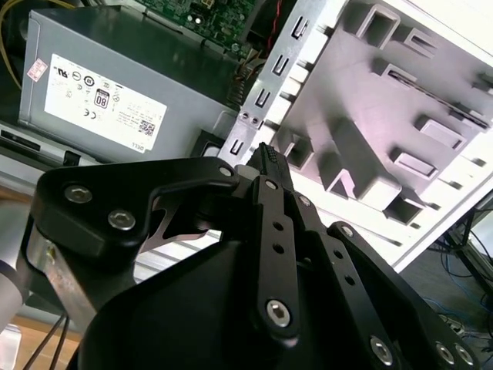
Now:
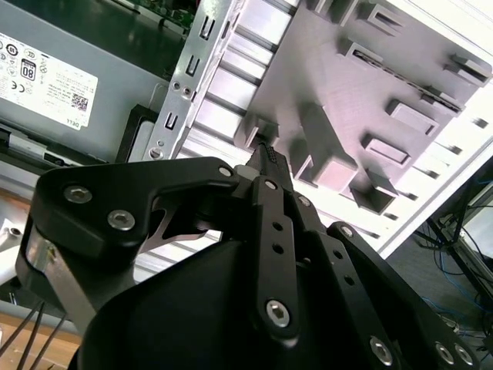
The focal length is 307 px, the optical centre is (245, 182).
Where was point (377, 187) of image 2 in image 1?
[405, 199]
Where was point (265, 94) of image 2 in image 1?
[298, 110]
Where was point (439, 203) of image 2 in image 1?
[461, 213]
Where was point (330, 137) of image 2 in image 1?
[370, 156]
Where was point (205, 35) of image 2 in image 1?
[277, 71]
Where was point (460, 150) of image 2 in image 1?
[484, 163]
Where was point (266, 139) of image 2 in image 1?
[299, 153]
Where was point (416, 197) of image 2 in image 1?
[439, 207]
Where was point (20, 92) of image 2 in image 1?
[91, 118]
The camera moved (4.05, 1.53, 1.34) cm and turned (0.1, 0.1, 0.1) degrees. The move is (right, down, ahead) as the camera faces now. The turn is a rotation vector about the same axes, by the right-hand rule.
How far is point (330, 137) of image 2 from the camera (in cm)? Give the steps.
Same point in image 1: (370, 156)
Lens distortion: small
Without the rotation = (370, 156) rotated by (-0.1, -0.1, -0.1) degrees = (369, 156)
Parallax in x = 369 - 330 = 39 px
Pixels from centre = 369 - 245 = 124 px
Depth = (focal length * move right - pixels from centre * move ahead) / parallax = (307 * 4.05 - 124 * 1.34) / 39 = (1243.35 - 166.16) / 39 = 1077.19 / 39 = 27.6 cm
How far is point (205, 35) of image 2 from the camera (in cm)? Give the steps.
Same point in image 1: (277, 71)
Lens distortion: small
Without the rotation = (277, 71) rotated by (-0.1, -0.1, -0.1) degrees = (276, 72)
Parallax in x = 276 - 205 = 71 px
Pixels from centre = 276 - 245 = 31 px
Depth = (focal length * move right - pixels from centre * move ahead) / parallax = (307 * 4.05 - 31 * 1.34) / 71 = (1243.35 - 41.54) / 71 = 1201.81 / 71 = 16.9 cm
